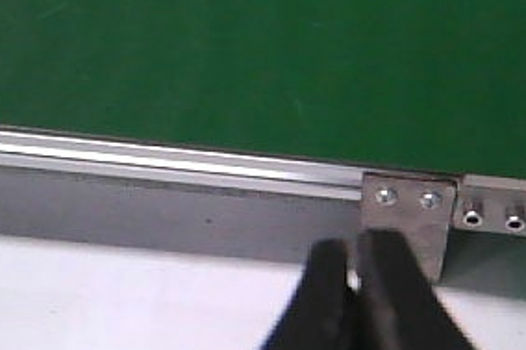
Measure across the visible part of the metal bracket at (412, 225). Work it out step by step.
Actual size: about 3.1 cm
Opposite edges: (362, 220), (446, 230)
Apparent size = sqrt((446 - 362)^2 + (230 - 220)^2) = 85 px
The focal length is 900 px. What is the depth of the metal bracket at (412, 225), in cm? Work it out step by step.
Distance = focal length * actual size / apparent size = 900 * 3.1 / 85 = 32.8 cm
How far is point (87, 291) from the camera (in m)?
0.36
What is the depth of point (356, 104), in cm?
32.8
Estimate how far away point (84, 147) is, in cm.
31.5
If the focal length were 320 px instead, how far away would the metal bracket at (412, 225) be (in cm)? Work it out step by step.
Distance = focal length * actual size / apparent size = 320 * 3.1 / 85 = 11.7 cm
